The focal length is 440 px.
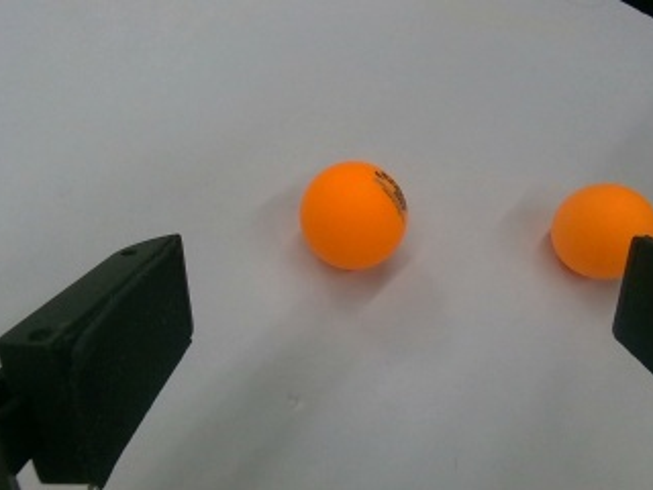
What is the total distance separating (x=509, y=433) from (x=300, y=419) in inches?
2.87

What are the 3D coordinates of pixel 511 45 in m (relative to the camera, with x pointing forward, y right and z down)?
(0.281, 0.121, -0.130)

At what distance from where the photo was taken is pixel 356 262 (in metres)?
0.159

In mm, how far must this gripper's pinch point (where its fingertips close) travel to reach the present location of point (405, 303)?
67

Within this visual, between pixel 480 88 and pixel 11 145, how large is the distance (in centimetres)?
23.4

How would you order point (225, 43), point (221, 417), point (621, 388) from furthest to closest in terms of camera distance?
point (225, 43), point (621, 388), point (221, 417)

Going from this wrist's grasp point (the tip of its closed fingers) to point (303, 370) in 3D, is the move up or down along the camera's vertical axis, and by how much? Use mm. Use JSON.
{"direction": "down", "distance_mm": 41}

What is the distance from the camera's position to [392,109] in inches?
9.15

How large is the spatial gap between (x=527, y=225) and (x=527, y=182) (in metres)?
0.028

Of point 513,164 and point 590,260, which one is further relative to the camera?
point 513,164

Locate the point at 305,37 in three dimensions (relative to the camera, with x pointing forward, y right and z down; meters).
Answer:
(0.255, -0.012, -0.119)

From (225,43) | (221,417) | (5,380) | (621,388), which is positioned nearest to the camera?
(5,380)

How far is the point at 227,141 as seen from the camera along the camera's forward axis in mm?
205

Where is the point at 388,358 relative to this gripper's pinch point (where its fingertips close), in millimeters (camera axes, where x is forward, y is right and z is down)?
(49, 6, 39)

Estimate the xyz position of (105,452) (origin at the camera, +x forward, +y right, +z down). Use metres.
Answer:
(0.068, -0.033, 0.031)

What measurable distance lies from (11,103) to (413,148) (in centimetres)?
18.2

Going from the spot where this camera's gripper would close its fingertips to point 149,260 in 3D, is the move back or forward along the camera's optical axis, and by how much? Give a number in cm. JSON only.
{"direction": "back", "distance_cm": 2.8}

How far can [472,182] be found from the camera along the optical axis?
212 millimetres

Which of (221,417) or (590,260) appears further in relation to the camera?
(590,260)

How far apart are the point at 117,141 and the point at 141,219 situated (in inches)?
1.71

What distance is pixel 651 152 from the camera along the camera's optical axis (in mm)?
244

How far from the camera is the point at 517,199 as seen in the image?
8.28 inches

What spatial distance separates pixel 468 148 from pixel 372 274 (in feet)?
0.312

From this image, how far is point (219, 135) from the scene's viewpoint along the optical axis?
0.206 metres

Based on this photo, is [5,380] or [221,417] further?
[221,417]

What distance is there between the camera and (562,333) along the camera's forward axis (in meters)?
0.174

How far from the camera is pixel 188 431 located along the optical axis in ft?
0.459
